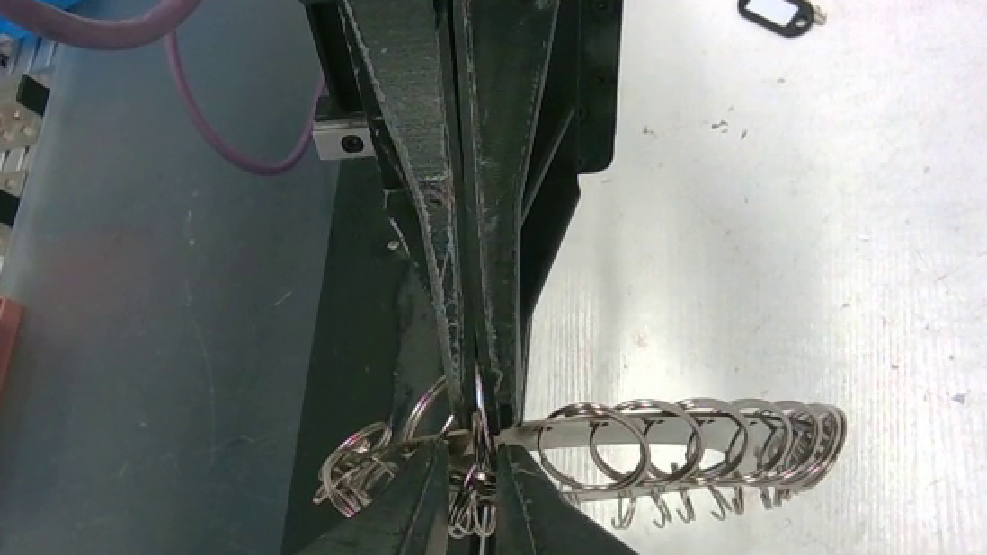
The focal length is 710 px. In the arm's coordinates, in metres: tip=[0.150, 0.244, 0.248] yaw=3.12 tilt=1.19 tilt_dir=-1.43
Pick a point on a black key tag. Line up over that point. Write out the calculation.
Black key tag: at (766, 6)
Spot straight below the gripper: (471, 462)
Gap right in the picture: about 0.089 m
Gap up in the picture: about 0.311 m
Picture right, in the arm's axes = (cos(yaw), sin(yaw)) = (cos(3.12), sin(3.12)) = (-1.000, 0.022)
Picture up, in the arm's axes = (-sin(yaw), cos(yaw)) = (-0.022, -1.000)
Move = gap right * picture right + gap up * picture up = 0.089 * (-1.000, 0.022) + 0.311 * (-0.022, -1.000) = (-0.096, -0.309) m
Target = tip + move = (0.150, 0.244) + (-0.096, -0.309) = (0.054, -0.065) m
Length of the move = sqrt((-0.096)^2 + (-0.309)^2) = 0.324 m
Lined up before moving (within 0.02 m)? 0.324 >= 0.02, so no
